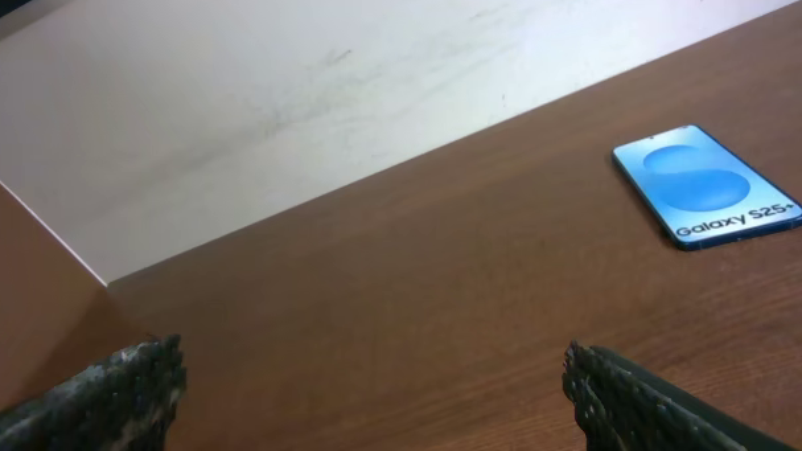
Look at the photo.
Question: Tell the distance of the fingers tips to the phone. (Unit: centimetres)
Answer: Around 32.9 centimetres

